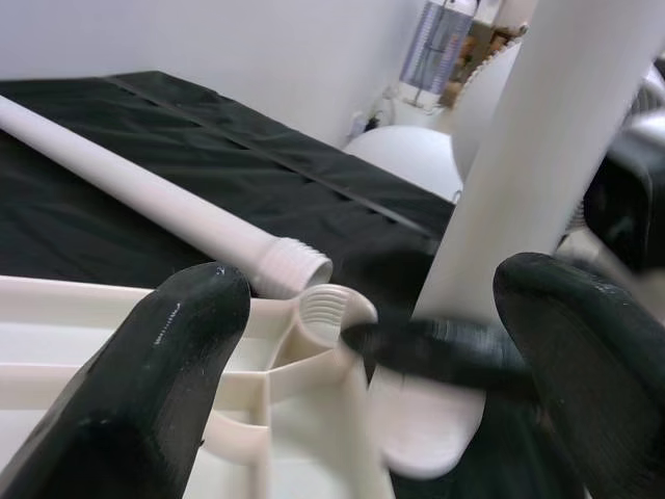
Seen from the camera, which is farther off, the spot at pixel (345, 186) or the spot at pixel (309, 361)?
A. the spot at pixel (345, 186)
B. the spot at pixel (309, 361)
A
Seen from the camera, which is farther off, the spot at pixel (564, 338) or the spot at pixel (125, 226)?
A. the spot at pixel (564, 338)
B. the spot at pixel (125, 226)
B
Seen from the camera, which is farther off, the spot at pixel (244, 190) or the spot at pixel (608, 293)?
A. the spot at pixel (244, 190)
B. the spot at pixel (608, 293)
A
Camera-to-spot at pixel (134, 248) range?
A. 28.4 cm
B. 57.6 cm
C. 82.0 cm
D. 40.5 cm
A
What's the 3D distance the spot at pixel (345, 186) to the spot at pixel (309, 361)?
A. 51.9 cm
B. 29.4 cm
B
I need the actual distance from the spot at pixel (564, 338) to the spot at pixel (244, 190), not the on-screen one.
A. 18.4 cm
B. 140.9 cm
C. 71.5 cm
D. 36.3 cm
D
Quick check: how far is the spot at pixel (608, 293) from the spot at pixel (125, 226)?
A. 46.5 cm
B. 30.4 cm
B
